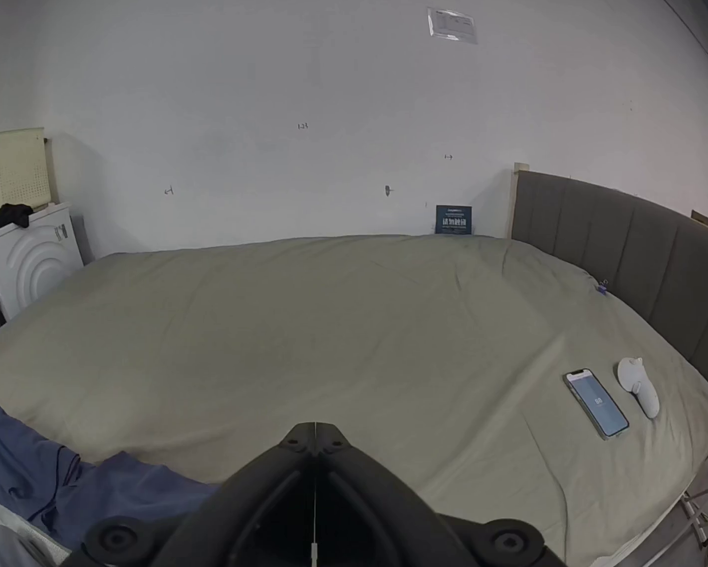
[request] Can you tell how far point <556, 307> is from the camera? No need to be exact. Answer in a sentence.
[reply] Point <556, 307> appears at a camera distance of 0.57m.
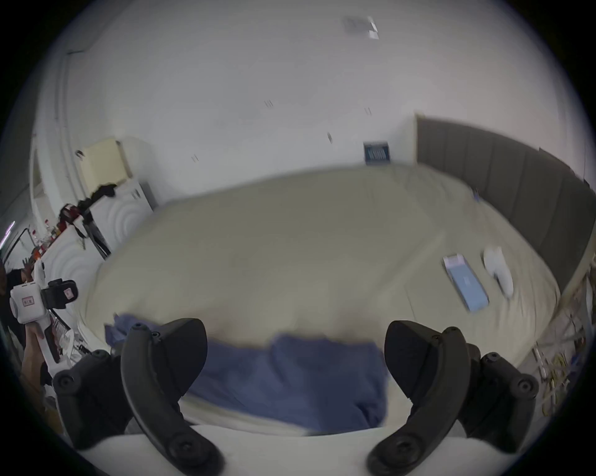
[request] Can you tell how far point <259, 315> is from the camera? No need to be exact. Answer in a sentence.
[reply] Point <259, 315> appears at a camera distance of 0.29m.
